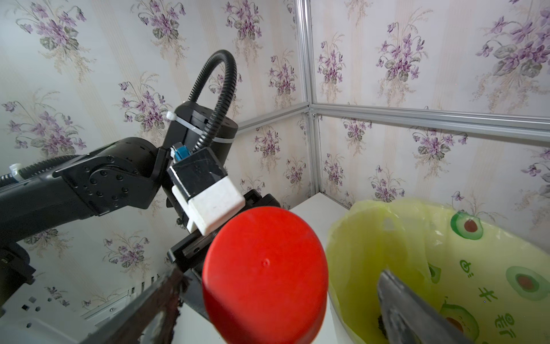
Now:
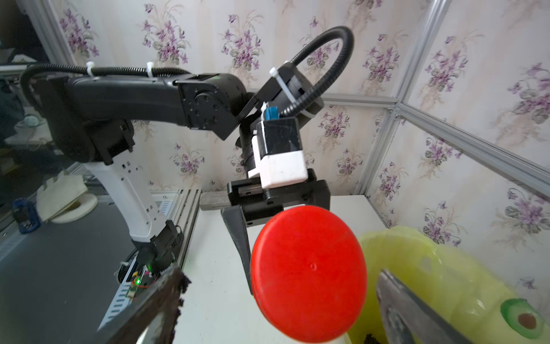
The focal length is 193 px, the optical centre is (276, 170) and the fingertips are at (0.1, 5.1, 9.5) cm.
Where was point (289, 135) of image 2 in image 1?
[207, 166]
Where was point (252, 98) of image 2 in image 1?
[160, 150]
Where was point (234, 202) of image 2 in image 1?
[184, 268]
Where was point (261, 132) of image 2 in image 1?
[175, 178]
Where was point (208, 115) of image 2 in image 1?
[115, 190]
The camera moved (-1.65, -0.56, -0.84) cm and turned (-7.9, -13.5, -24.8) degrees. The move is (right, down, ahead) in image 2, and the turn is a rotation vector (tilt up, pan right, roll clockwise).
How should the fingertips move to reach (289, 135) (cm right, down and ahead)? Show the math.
In image 1: (207, 166)
Lens distortion: small
Corrected for the turn = (207, 166) rotated by (7.9, 13.5, 24.8) degrees = (266, 122)
Disparity in x = 266 - 289 = -23 px
Pixels from centre = 266 - 276 = -10 px
Depth = (focal length · move right - pixels from centre · move ahead) / disparity = (193 · (-1.65) - (-10) · (-0.84)) / (-23) = (-318.45 - 8.4) / (-23) = -326.85 / (-23) = 14.2 cm
Right of the camera ≈ 0.9 cm
Down from the camera ≈ -2.4 cm
Offset = (right, down, depth) - fingertips = (0.9, -2.4, 14.2) - (0.1, 5.1, 9.5) = (0.8, -7.5, 4.7) cm
Would the fingertips close on that exact spot? no
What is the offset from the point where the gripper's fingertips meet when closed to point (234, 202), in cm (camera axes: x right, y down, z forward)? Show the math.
In image 1: (184, 268)
Lens distortion: small, but non-square pixels can throw off triangulation
Depth ≈ 21.9 cm
Right of the camera ≈ -4.8 cm
Down from the camera ≈ 3.3 cm
Offset = (right, down, depth) - fingertips = (-4.8, 3.3, 21.9) - (0.1, 5.1, 9.5) = (-4.9, -1.8, 12.4) cm
Would the fingertips close on that exact spot? no
